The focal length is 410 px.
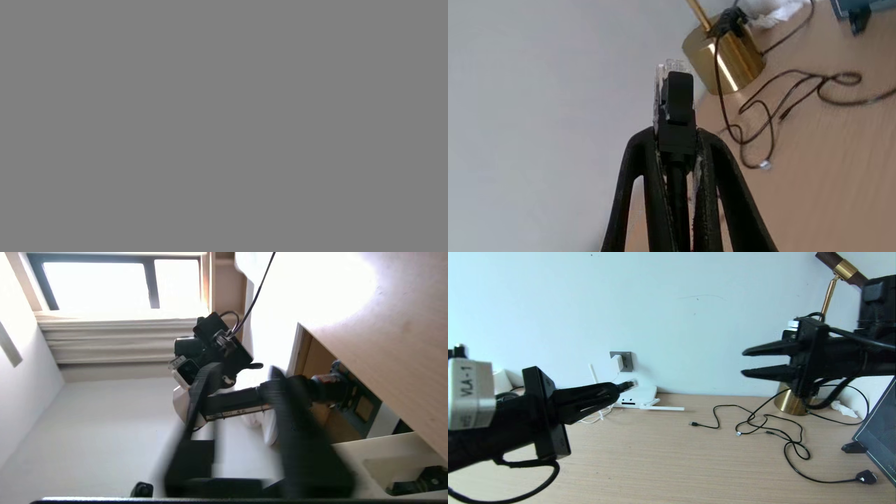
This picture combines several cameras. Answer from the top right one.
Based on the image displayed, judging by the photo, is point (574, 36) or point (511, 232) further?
point (574, 36)

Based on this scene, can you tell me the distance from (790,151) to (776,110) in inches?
4.40

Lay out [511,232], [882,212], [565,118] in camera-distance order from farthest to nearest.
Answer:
1. [565,118]
2. [511,232]
3. [882,212]

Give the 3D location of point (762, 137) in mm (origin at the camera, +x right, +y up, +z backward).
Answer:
(134, -18, -617)

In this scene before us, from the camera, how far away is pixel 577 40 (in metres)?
0.639

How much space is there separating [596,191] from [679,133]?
1.794 feet

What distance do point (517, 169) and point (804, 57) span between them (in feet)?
1.665

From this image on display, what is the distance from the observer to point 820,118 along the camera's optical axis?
578 mm

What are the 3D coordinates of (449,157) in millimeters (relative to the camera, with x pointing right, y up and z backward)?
(-275, -38, -483)

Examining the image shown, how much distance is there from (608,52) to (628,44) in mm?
49

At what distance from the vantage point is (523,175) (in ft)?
1.802

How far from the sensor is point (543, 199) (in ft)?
1.860

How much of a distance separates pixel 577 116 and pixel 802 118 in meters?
0.332

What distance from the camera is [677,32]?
808 millimetres

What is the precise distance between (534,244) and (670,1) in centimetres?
50.8

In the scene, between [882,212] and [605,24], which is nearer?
[882,212]

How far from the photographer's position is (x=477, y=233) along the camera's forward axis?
495 millimetres

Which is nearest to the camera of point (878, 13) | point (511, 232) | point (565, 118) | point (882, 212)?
point (882, 212)

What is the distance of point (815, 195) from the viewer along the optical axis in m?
0.471

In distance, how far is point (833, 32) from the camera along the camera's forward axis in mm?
739

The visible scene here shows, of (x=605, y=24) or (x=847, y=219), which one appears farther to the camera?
(x=605, y=24)

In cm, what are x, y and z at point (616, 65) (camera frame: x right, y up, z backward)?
(-9.3, 10.1, -69.0)

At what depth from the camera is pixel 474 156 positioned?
0.505m
